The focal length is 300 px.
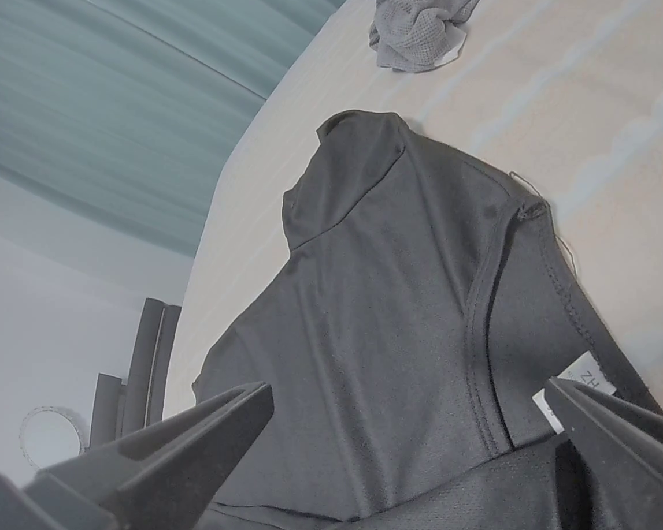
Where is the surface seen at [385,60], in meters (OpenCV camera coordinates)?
(0.047, -0.210, 0.264)

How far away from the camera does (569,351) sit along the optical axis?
94mm

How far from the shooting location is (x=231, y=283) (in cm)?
55.7

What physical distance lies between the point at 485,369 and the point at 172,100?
1.906 meters

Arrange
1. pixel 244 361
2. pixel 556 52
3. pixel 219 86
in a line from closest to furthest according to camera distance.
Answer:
1. pixel 556 52
2. pixel 244 361
3. pixel 219 86

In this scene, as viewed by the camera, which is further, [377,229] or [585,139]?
[377,229]

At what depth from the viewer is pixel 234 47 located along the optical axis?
4.103 ft

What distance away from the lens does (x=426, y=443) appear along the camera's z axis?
0.135 metres

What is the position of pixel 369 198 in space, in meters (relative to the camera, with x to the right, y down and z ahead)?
(0.029, -0.052, 0.232)

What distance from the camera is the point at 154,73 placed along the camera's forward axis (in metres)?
1.333

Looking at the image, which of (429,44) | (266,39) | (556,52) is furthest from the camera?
(266,39)

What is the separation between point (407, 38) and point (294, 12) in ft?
4.379

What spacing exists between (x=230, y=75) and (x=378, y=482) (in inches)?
67.62

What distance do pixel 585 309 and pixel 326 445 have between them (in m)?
0.184

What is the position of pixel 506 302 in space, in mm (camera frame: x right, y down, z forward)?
(81, 19, 124)

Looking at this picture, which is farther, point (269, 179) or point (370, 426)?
point (269, 179)

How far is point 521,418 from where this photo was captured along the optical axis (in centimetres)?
10.3

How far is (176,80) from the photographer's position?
137.8 cm

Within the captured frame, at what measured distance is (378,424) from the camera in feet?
0.544

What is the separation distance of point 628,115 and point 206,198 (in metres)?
2.243

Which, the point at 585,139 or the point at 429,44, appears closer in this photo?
the point at 585,139

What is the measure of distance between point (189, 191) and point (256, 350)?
197.0 cm

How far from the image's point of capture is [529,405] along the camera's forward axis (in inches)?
4.03
